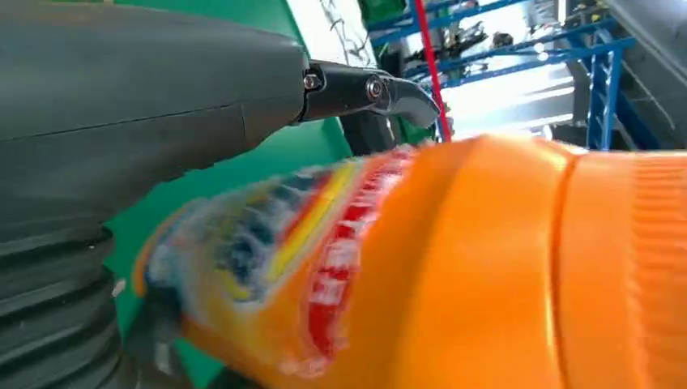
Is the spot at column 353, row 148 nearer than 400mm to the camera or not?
no

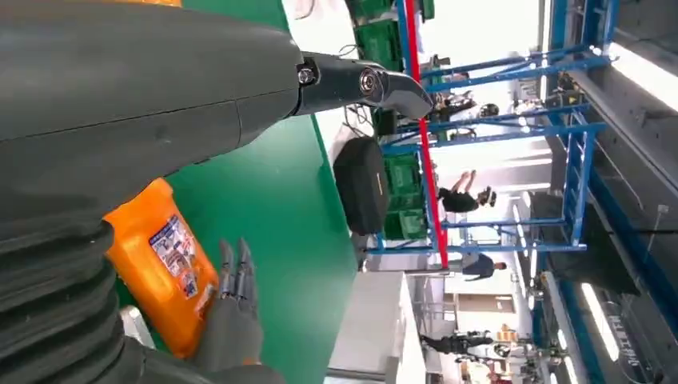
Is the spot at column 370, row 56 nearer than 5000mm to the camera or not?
yes

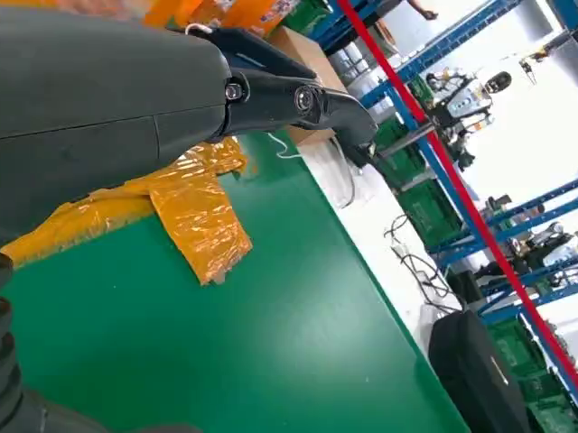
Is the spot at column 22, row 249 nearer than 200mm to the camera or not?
no

